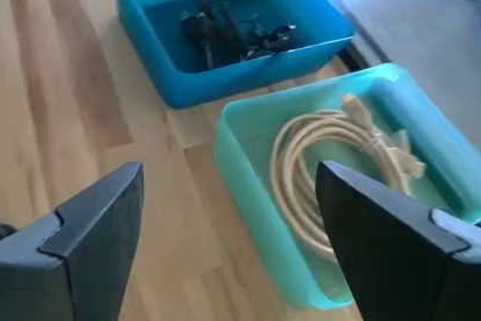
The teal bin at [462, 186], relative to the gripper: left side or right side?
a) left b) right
b
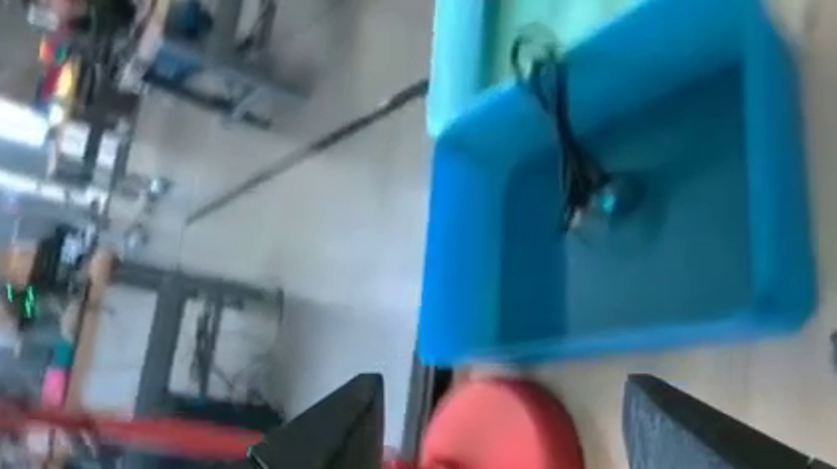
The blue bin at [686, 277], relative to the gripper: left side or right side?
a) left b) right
b
